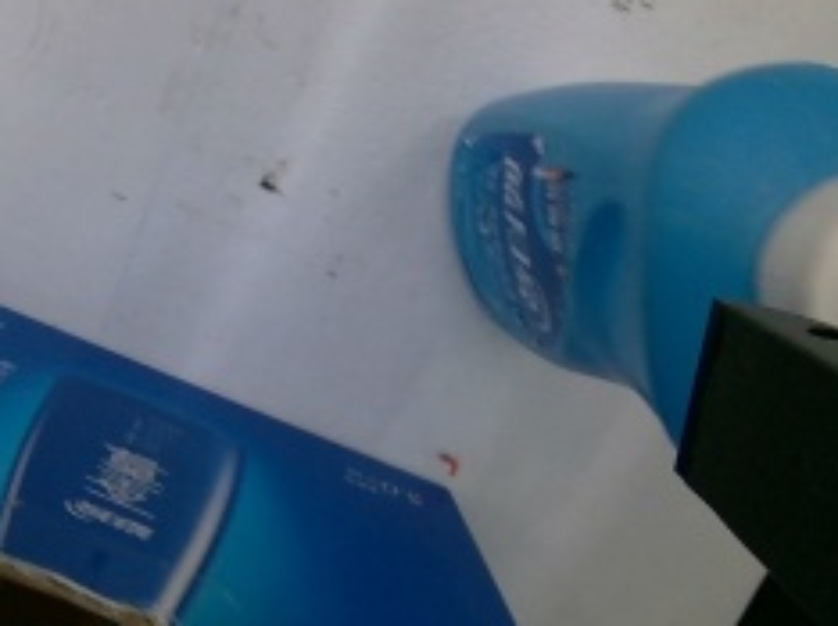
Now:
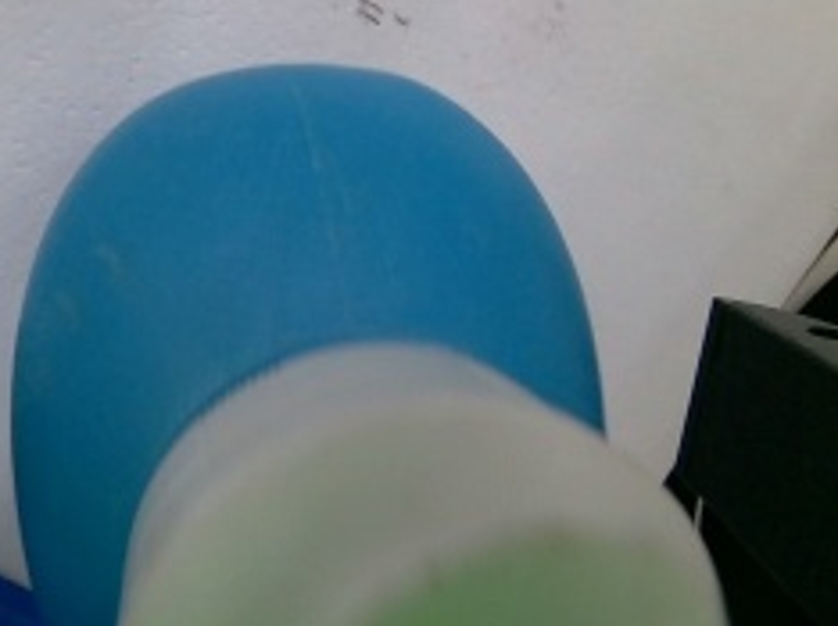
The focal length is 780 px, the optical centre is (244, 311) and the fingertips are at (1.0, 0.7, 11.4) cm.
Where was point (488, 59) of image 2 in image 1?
[719, 21]
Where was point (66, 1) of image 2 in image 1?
[396, 36]
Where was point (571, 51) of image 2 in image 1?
[787, 3]
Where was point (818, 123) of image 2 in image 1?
out of view
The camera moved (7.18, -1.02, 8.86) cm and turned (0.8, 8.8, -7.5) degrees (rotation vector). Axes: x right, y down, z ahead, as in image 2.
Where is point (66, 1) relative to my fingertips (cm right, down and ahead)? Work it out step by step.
Match in image 1: (396, 36)
Lens distortion: small
Corrected for the turn = (396, 36) rotated by (-0.8, -8.8, 7.5) degrees = (307, 68)
Parallax in x = 307 - 66 = 241 px
Pixels from centre = 307 - 244 = 63 px
Depth = (focal length * move right - pixels from centre * move ahead) / parallax = (780 * 7.18 - 63 * 8.86) / 241 = (5600.4 - 558.18) / 241 = 5042.22 / 241 = 20.9 cm
Right of the camera = (x - centre x) * depth / focal length = (66 - 244) * 20.9 / 780 = -4.8 cm
Down from the camera = (y - centre y) * depth / focal length = (1 - 311) * 20.9 / 780 = -8.3 cm
From the fingertips = (right, down, depth) - fingertips = (-4.8, -8.3, 20.9) - (1.0, 0.7, 11.4) = (-5.8, -9.0, 9.5) cm
Is that point where the fingertips would close? no
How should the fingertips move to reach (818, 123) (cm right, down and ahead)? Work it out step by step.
Match in image 1: out of view, so can't triangulate
Depth: about 23.2 cm
Right of the camera: about 17.3 cm
Down from the camera: about -5.7 cm
From the fingertips = (right, down, depth) - fingertips = (17.3, -5.7, 23.2) - (1.0, 0.7, 11.4) = (16.3, -6.4, 11.8) cm
Is that point where the fingertips would close? no
